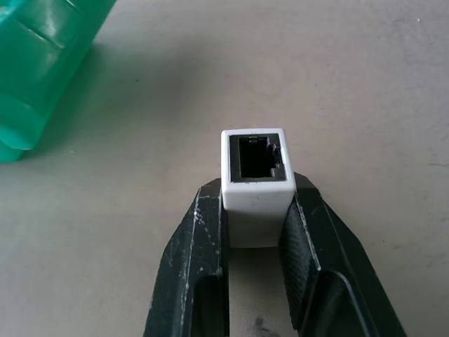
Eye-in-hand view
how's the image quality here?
It's a bit soft and grainy with dull, even lighting, but the main items are clear enough to make out.

What is the longest dimension of the coupler near (254, 184)?
1.4 inches.

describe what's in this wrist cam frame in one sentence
Two black gripper fingers hold a small white block with a dark rectangular socket in its end, above a plain greyish surface with a shiny green object at the top left.

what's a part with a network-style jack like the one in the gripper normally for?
It's normally for plugging in a network cable, often to join two cables together.

